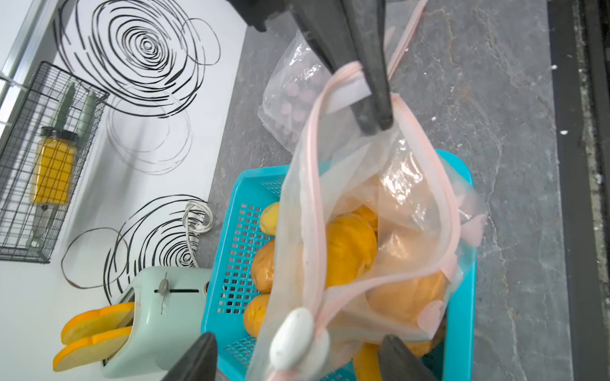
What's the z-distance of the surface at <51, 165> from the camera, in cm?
approximately 38.3 cm
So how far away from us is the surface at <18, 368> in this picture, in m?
approximately 0.481 m
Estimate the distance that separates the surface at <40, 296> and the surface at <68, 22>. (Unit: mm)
approximately 526 mm
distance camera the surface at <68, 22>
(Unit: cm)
approximately 54.0 cm
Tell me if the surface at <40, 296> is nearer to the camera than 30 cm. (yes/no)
no
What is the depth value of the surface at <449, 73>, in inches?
approximately 12.8 in
